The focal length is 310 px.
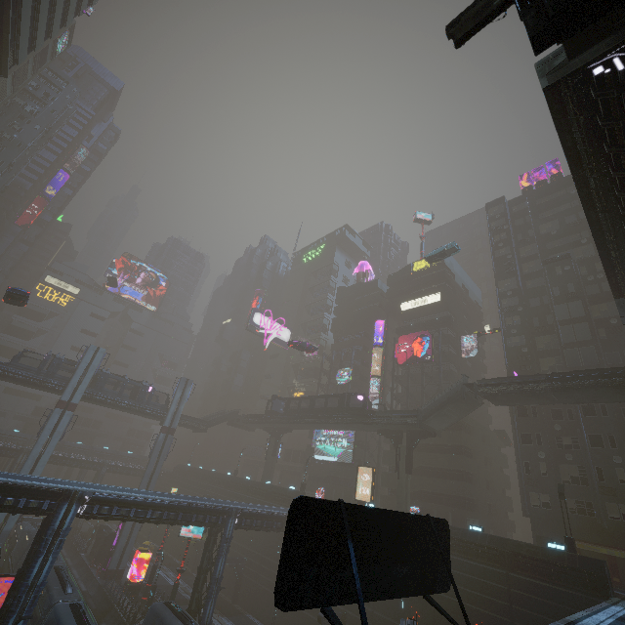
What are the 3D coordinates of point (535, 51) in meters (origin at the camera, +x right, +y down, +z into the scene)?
(5.22, -6.12, 7.32)

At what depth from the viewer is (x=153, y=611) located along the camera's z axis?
993 inches

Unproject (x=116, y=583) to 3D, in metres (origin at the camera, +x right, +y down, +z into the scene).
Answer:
(-23.87, 33.03, 38.09)

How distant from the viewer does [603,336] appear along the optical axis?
35688 mm

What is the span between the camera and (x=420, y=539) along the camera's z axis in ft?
32.7

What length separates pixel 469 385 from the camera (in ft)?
108

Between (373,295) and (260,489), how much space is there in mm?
40780

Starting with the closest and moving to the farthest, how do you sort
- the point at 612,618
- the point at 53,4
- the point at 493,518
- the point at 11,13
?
the point at 612,618
the point at 11,13
the point at 53,4
the point at 493,518

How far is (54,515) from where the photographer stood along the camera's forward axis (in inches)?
879

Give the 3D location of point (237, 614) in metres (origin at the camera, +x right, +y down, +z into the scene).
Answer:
(-9.08, 36.75, 38.00)

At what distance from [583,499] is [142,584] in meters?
51.6

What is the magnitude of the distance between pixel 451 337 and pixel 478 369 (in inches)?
401

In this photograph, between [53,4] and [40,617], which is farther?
[53,4]

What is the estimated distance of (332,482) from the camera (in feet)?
174

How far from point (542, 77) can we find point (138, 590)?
57214mm

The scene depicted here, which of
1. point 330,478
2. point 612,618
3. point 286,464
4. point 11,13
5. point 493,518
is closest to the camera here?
point 612,618

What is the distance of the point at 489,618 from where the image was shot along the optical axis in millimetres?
23609

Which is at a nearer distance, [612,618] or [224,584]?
[612,618]

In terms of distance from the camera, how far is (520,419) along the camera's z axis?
36.3 metres

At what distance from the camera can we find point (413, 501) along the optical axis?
41344 mm

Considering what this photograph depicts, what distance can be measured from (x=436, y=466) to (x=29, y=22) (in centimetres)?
6624

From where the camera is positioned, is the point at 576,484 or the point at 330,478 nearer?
the point at 576,484

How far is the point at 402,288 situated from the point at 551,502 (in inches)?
1483
